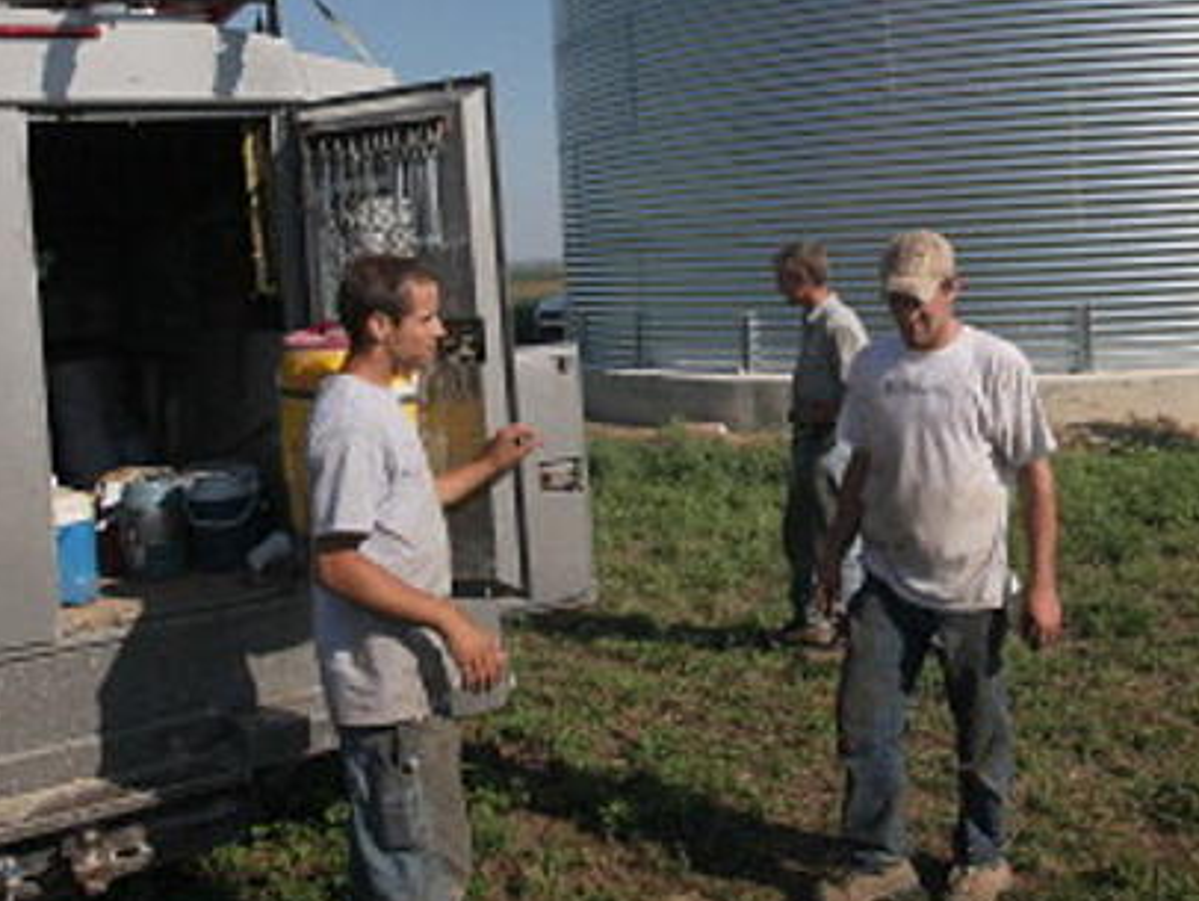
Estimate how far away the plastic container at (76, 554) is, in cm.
499.0
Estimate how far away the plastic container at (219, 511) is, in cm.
526.2
